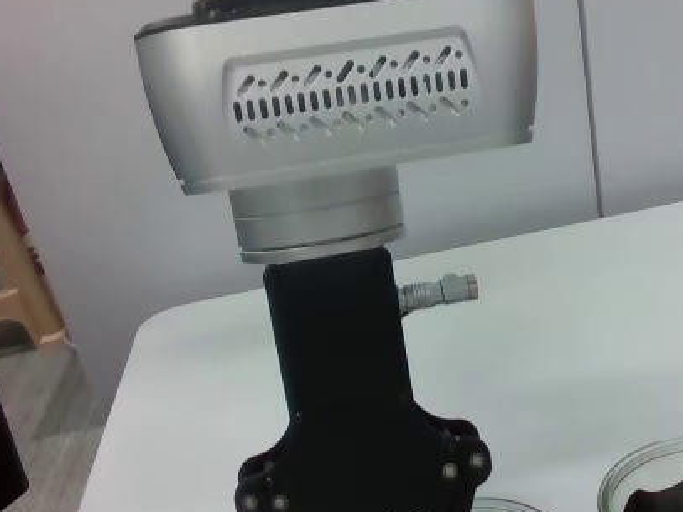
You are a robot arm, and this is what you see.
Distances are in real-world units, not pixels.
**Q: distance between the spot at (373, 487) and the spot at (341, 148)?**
10.9 centimeters

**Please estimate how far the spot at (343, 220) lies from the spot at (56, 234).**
47.7 centimeters

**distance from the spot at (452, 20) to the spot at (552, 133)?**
45.4 centimeters

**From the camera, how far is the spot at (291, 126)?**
26.3 centimeters

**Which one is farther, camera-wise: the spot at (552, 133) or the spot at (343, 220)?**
The spot at (552, 133)

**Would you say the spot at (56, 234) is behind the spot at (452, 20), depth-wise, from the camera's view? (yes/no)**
Yes

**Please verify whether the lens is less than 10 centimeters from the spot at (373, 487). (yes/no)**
No

